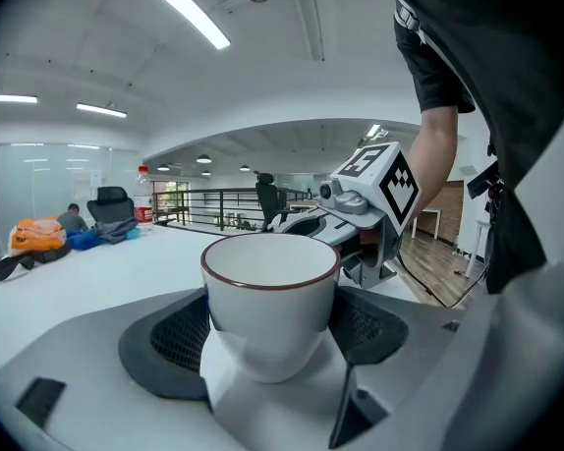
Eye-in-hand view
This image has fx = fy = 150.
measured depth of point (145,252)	0.3 meters
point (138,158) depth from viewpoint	3.2 meters
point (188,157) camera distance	4.8 meters
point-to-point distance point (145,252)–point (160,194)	6.0 meters
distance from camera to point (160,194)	4.4 meters
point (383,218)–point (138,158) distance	6.0 meters
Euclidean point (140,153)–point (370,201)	6.0 meters
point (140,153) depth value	3.2 meters
